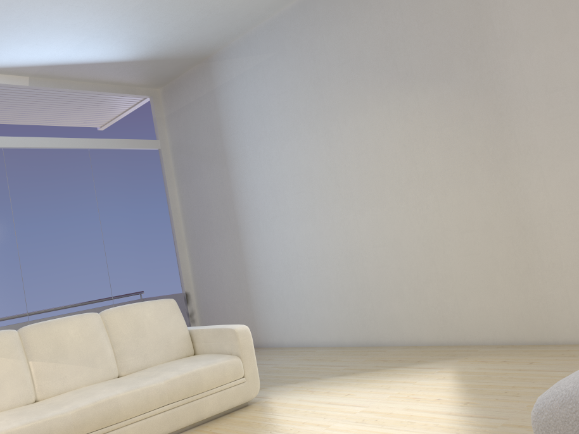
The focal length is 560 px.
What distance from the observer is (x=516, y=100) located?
14.1 ft

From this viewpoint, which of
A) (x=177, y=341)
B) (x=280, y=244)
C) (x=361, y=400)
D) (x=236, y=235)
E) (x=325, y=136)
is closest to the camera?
(x=361, y=400)

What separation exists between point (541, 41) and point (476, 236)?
1.55 meters

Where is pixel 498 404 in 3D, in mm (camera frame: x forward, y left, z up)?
(3078, -1144, -1030)

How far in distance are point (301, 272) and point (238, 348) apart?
212 centimetres

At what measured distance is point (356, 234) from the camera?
549 centimetres

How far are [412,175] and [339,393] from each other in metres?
2.08

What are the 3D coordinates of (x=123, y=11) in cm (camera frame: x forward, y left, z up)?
(537, 158, 196)

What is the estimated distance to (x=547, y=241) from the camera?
421cm

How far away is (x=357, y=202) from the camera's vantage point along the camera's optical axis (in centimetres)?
545

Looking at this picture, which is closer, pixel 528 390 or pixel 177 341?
pixel 528 390

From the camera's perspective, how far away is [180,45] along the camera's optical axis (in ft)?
21.0

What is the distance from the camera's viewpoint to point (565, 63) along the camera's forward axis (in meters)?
4.04

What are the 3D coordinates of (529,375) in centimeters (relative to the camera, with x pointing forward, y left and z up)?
(354, -151, -100)

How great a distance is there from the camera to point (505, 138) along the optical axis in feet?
14.4

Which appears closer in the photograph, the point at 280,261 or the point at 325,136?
the point at 325,136

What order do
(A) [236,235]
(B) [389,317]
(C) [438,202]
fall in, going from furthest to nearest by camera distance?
(A) [236,235] > (B) [389,317] > (C) [438,202]

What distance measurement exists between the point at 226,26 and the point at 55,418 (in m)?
4.46

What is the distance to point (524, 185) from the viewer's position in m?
4.30

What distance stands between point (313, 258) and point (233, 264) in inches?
53.2

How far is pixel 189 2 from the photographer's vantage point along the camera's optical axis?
5442 mm

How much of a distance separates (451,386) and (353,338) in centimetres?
206
